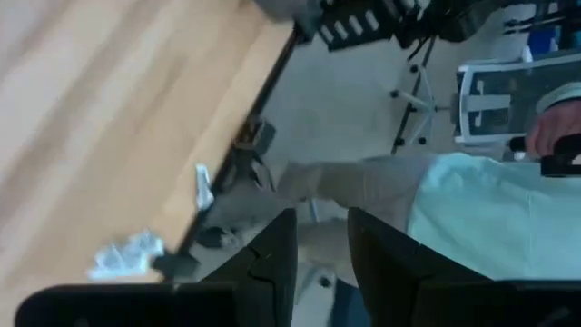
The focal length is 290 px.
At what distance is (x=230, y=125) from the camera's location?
41.2 cm

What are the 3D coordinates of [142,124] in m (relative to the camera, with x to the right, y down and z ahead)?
(-0.172, -0.047, 0.334)

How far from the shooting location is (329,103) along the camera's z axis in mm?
1642

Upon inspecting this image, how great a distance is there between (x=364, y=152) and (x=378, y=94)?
40.8cm

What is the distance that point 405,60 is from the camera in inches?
85.49

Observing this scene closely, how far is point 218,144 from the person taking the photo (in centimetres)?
40.2

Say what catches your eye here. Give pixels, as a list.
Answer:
- light shirt [490,218]

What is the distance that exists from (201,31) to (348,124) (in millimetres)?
1463

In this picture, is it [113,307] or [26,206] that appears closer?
[113,307]

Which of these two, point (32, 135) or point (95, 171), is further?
point (95, 171)

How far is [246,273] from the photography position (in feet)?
0.20

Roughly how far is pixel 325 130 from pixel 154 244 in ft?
4.42

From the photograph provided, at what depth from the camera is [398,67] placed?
6.950 feet

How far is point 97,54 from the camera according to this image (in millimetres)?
298

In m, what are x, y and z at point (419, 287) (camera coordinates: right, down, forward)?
(0.024, 0.023, 0.056)

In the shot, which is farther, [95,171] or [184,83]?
[184,83]

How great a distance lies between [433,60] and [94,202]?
274.6cm

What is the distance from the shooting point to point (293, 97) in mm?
1449
